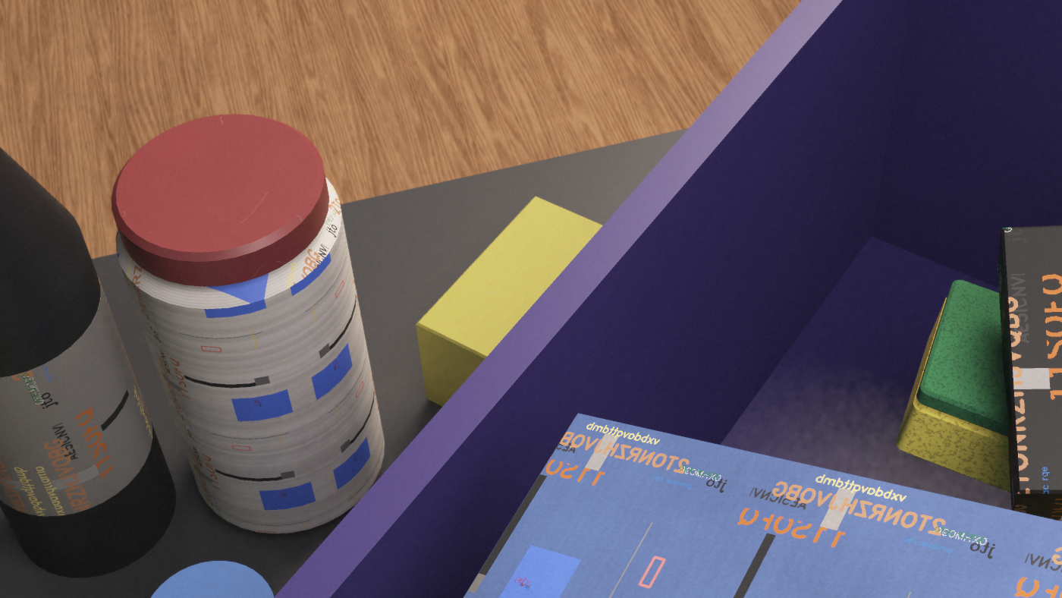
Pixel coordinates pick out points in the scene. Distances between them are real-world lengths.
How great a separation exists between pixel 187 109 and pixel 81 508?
1190 millimetres

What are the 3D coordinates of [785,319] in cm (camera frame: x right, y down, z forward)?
(9.9, 0.8, 59.4)

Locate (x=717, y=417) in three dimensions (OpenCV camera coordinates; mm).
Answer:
(69, 44, 569)

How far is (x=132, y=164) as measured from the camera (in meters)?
0.489

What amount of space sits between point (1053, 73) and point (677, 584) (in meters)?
0.310

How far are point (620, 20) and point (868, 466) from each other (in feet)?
4.020

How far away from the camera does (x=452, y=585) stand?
41.5 cm

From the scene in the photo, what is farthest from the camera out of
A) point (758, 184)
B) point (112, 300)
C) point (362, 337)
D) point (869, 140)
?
point (112, 300)

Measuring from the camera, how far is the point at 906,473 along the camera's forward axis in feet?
1.882

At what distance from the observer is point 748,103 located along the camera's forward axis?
466 millimetres

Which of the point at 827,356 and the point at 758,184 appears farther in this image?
the point at 827,356

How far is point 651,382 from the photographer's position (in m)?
0.488

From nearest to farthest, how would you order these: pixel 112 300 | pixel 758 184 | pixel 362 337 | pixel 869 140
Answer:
pixel 758 184
pixel 362 337
pixel 869 140
pixel 112 300

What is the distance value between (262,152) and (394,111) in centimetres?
117.3

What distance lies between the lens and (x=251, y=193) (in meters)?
0.478

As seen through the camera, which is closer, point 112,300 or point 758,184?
point 758,184

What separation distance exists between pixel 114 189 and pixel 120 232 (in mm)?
17

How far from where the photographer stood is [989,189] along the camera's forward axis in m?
0.603

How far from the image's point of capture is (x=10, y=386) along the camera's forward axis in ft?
1.577

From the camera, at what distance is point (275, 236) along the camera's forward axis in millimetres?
466

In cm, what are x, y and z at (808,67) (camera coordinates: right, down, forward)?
(9.0, -7.5, 49.6)

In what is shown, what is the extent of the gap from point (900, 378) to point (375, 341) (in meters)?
0.213

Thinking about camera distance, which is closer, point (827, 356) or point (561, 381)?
point (561, 381)
